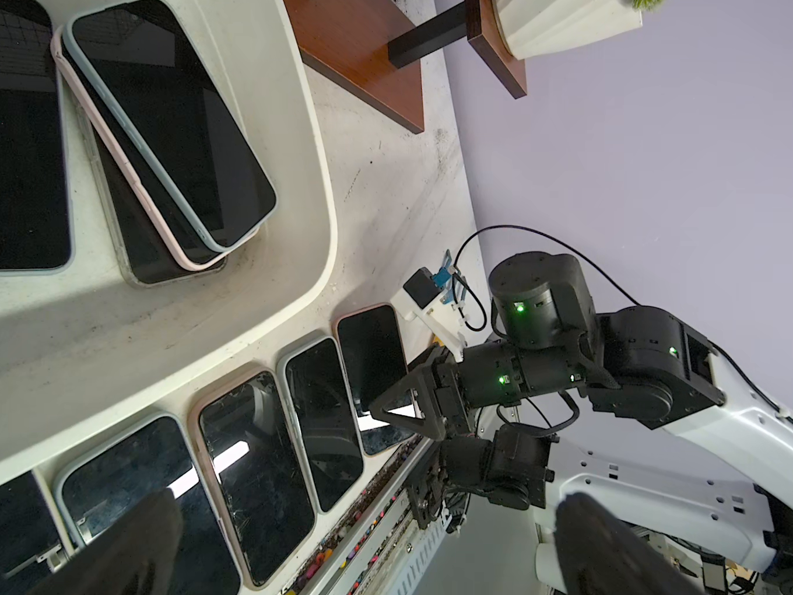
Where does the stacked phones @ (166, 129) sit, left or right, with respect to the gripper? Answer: Left
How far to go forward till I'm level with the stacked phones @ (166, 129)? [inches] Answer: Approx. 8.3 inches
